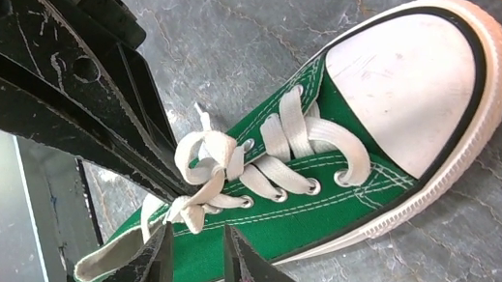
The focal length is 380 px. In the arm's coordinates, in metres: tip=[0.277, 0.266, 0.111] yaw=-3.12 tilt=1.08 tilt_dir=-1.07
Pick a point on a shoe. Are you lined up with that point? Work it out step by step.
Shoe: at (369, 133)
Going straight down, the gripper lands at: (279, 225)
Offset right in the image ≈ 0.049 m
Offset up in the image ≈ 0.042 m
Image right, in the arm's axes = (cos(yaw), sin(yaw)) = (cos(-3.12), sin(-3.12)) = (-1.000, -0.022)
Image up, in the arm's axes = (-sin(yaw), cos(yaw)) = (0.022, -1.000)
Move = offset right × image right + offset up × image up = 0.049 × (-1.000, -0.022) + 0.042 × (0.022, -1.000) = (-0.048, -0.043) m
New position = tip + move = (0.277, 0.266) + (-0.048, -0.043) = (0.229, 0.223) m
Distance to move = √((-0.048)² + (-0.043)²) = 0.064 m
Lined up (within 0.02 m)? 0.064 ≥ 0.02, so no
